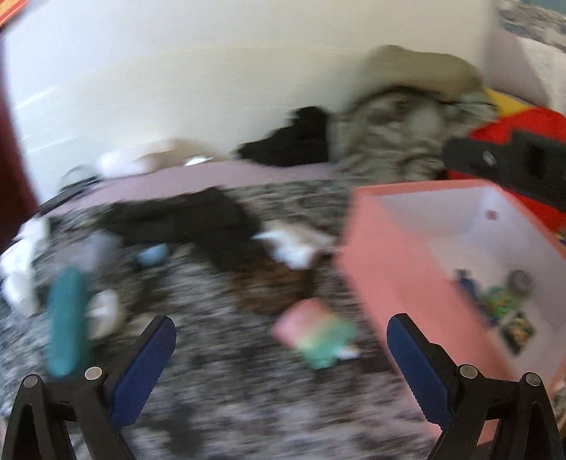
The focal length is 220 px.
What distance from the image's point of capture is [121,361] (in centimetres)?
5.8

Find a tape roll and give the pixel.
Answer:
(520, 280)

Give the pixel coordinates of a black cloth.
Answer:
(184, 219)

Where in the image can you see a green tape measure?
[501,301]

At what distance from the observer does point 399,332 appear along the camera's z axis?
0.08 meters

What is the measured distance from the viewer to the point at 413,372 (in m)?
0.06

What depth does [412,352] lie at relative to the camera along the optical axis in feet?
0.22

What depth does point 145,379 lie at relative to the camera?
6.1 cm

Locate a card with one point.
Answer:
(518,331)

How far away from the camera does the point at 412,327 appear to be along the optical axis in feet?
0.25

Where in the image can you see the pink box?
(389, 269)
